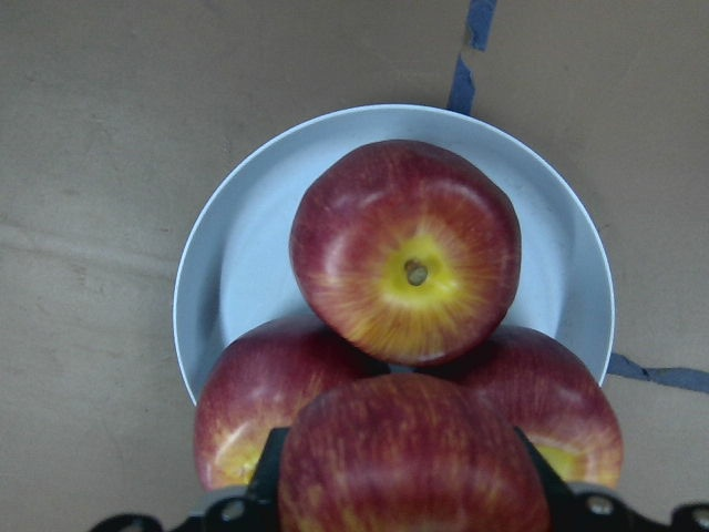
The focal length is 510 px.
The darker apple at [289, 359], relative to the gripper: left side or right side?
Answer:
left
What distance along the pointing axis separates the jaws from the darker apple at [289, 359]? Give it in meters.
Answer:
0.024 meters
